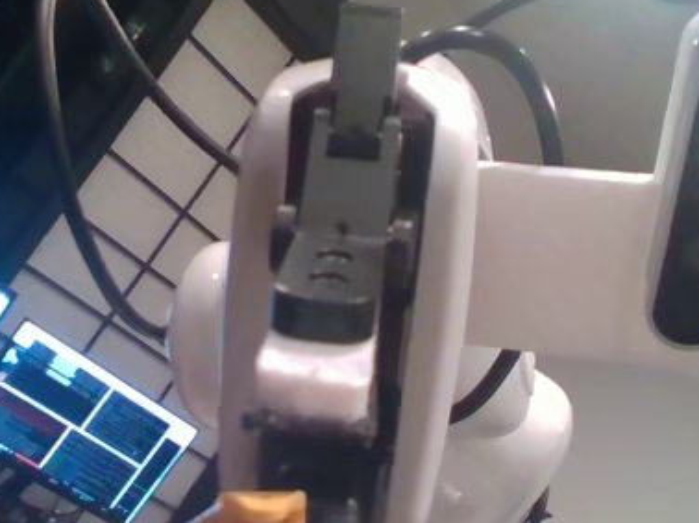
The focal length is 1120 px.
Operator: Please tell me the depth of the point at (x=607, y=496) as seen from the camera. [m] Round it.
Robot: About 3.0 metres.
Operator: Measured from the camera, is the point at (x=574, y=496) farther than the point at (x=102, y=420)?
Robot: Yes.
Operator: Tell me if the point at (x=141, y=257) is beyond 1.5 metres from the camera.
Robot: Yes.
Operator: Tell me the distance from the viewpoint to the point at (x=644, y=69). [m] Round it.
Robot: About 2.7 metres.
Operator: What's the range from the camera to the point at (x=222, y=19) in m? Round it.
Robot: About 2.7 metres.
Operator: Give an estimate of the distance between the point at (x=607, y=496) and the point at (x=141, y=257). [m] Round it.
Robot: About 1.4 metres.
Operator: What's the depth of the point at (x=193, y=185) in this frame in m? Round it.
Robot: About 2.9 metres.
